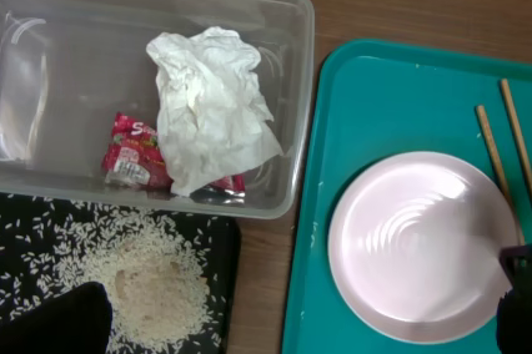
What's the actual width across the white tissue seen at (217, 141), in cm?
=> ~9.8cm
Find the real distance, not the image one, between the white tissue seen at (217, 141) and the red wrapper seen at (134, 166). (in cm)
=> ~8.2cm
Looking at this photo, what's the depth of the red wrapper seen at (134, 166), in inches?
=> ~14.8in
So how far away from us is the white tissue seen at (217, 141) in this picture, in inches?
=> ~14.8in
